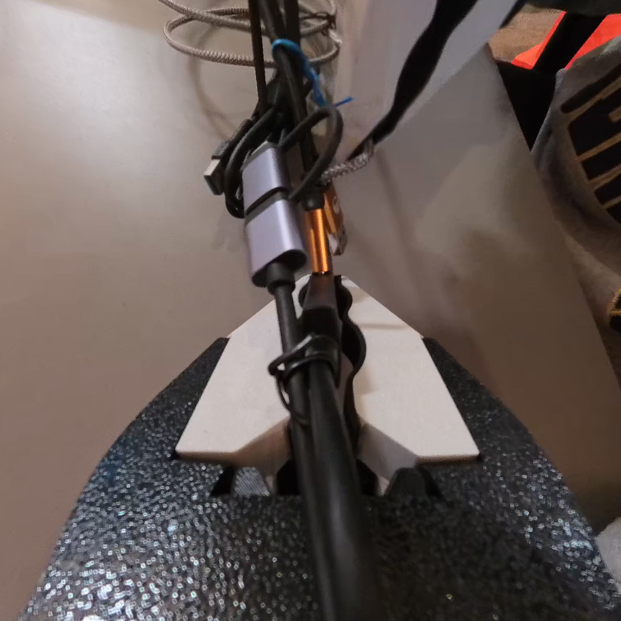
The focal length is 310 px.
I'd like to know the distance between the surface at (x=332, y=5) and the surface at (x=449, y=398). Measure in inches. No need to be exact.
It's about 11 inches.
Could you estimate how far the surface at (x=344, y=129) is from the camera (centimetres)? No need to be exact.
11 centimetres or so.
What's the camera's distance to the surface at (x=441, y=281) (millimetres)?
That's 178 millimetres.
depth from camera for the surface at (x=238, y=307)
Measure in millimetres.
Roughly 167 millimetres from the viewpoint.
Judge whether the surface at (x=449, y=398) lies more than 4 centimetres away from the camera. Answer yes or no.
Yes.
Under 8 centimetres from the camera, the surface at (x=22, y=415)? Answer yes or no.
No.
